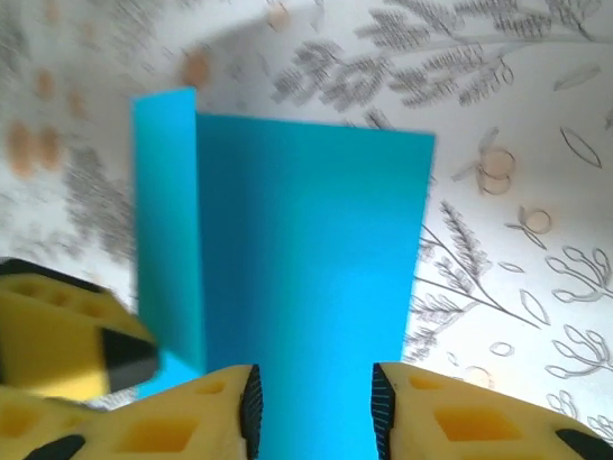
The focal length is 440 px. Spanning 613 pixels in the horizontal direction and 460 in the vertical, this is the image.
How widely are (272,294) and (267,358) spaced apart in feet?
0.097

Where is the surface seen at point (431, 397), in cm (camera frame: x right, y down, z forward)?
(2.1, 2.8, 7.3)

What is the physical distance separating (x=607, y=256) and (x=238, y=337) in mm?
147

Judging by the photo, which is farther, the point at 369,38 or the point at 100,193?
the point at 100,193

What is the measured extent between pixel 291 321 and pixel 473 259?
79 millimetres

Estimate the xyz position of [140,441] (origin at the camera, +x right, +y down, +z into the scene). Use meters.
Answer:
(-0.025, 0.033, 0.068)

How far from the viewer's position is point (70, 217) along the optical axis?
0.898 feet

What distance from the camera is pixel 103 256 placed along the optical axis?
0.257 m

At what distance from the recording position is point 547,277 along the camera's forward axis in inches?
4.97

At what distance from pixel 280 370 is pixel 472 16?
0.152m

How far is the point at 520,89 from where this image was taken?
0.123 m

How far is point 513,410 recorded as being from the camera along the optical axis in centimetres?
6.9

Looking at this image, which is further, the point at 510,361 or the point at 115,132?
the point at 115,132

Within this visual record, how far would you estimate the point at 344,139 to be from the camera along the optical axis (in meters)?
0.157

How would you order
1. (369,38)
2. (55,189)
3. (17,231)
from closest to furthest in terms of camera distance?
(369,38) < (55,189) < (17,231)

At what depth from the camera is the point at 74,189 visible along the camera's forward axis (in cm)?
26.6

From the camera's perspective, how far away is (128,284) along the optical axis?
0.246m
